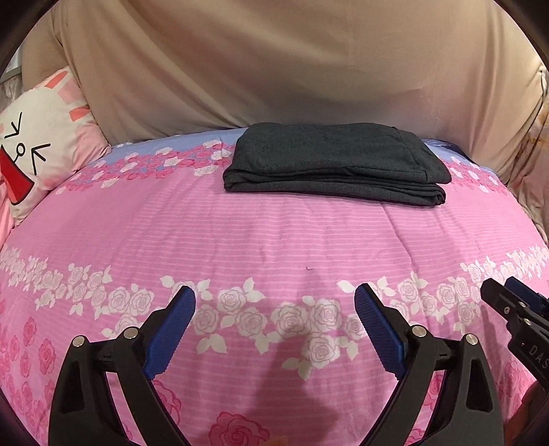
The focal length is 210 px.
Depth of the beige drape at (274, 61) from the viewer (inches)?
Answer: 11.5 inches from the camera.
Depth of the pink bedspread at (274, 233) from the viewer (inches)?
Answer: 8.3 inches from the camera.
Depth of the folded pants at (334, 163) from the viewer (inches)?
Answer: 9.4 inches from the camera.
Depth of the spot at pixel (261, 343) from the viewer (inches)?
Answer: 5.2 inches from the camera.
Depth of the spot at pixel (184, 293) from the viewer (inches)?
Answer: 4.0 inches from the camera.
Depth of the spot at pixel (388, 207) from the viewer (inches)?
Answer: 9.6 inches from the camera.
